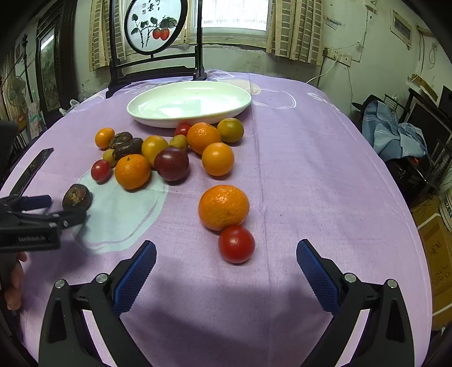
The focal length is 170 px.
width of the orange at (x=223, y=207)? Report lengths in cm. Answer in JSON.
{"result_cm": 4.2}
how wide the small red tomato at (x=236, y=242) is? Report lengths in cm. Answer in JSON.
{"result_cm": 2.7}
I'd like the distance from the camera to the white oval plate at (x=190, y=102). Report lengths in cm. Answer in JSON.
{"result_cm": 35.0}
